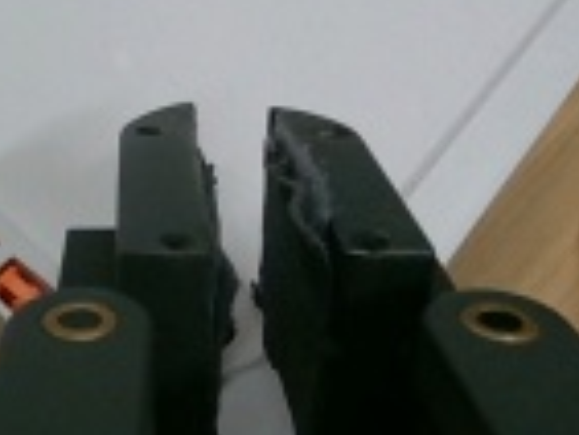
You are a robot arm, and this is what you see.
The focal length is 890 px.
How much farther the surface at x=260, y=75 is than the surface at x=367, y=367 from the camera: 0.049 m.
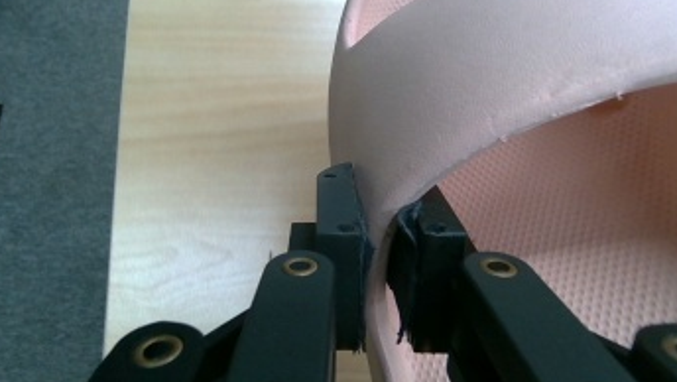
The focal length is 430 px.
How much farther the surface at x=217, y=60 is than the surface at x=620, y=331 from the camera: 0.089 m.
